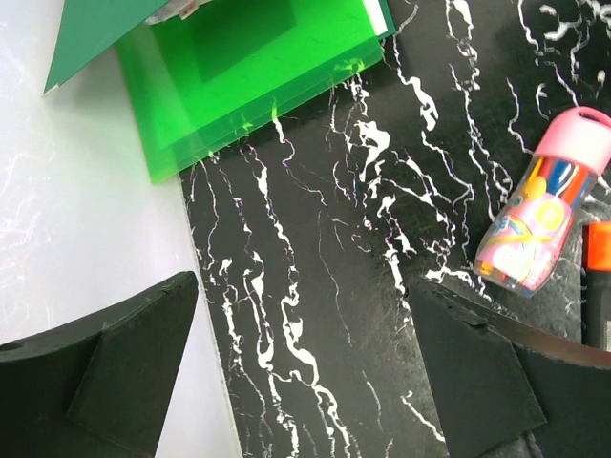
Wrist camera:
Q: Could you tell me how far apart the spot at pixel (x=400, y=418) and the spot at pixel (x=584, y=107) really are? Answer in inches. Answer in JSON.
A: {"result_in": 11}
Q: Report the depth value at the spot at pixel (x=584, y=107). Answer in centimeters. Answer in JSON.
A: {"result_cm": 27}
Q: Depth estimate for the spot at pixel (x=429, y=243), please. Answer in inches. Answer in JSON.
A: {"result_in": 13}
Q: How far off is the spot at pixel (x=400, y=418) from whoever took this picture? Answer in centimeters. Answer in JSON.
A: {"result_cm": 32}
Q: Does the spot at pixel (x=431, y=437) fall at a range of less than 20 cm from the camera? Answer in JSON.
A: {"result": false}
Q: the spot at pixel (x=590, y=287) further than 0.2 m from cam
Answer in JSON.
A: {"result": true}
